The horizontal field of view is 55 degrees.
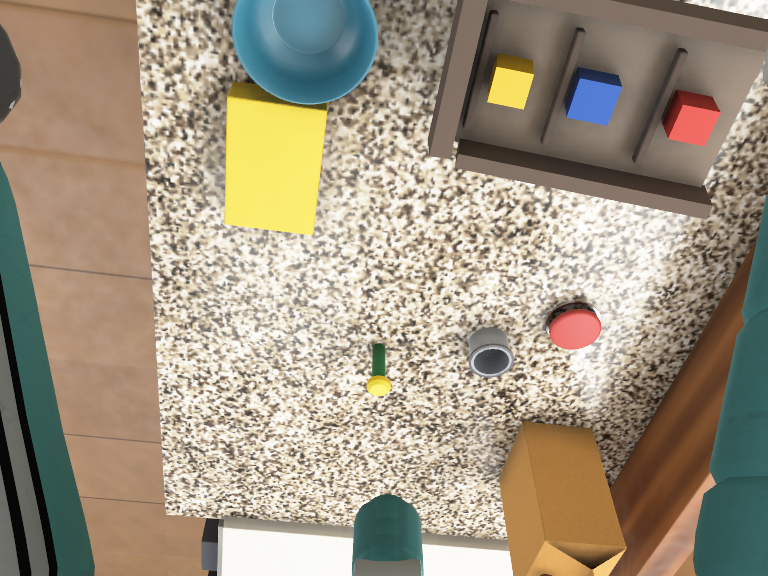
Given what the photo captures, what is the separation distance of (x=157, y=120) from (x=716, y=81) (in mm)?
499

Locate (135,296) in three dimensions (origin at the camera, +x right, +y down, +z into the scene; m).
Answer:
(-0.685, 0.023, 2.018)

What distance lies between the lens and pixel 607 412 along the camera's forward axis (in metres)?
0.975

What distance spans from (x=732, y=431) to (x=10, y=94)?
6.2 cm

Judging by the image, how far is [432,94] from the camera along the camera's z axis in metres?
0.688

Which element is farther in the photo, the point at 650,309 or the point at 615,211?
the point at 650,309

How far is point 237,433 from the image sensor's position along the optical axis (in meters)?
0.999

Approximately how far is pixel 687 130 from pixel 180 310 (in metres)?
0.573

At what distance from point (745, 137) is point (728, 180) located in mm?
49

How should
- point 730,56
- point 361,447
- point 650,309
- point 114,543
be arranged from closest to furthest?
point 730,56 < point 650,309 < point 361,447 < point 114,543

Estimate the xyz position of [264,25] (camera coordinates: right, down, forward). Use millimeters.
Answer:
(-103, -227, 634)

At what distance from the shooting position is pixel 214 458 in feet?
3.391

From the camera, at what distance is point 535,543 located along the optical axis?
0.877 meters

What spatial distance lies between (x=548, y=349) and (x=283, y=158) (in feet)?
1.357

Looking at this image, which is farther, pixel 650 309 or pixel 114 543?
pixel 114 543

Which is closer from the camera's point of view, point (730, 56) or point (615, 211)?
point (730, 56)

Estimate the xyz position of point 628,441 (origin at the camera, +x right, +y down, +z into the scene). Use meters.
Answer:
(0.338, 0.212, 1.013)

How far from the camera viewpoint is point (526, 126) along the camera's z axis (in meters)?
0.635

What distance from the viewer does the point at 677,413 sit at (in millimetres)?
915

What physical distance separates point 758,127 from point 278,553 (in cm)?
89.8

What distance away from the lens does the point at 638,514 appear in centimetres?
98.5

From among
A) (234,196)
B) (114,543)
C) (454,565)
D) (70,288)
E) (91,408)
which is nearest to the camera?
(234,196)

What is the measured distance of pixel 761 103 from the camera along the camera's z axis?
695 mm
